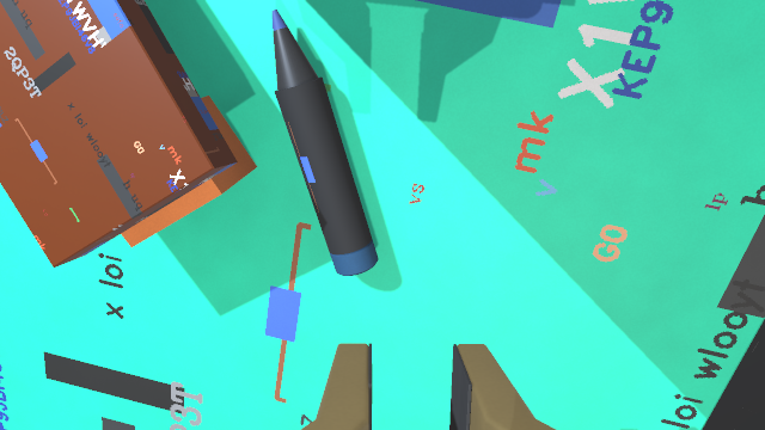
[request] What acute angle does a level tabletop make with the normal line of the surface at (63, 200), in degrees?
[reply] ~81 deg
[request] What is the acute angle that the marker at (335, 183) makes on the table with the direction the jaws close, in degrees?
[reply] ~73 deg
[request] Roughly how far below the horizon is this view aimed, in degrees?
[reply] ~67 deg
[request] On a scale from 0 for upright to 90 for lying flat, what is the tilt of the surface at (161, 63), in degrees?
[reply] ~0 deg
